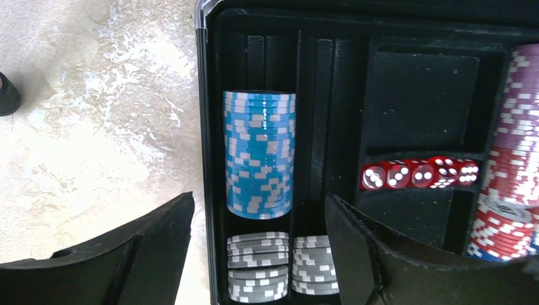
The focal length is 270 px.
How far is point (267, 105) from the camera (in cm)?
13.4
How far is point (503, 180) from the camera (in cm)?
18.9
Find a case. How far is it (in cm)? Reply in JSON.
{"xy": [391, 66], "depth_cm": 18.3}
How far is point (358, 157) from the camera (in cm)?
17.5
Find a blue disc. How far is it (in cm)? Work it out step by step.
Position in the image: (246, 123)
Opposite edges: (223, 122), (295, 124)
Span in the image = sqrt((295 - 223)^2 + (124 - 122)^2) = 72 px
Physical span ≈ 3.7 cm
Distance = focal length * physical span / span in the image = 270 * 3.7 / 72 = 13.9 cm
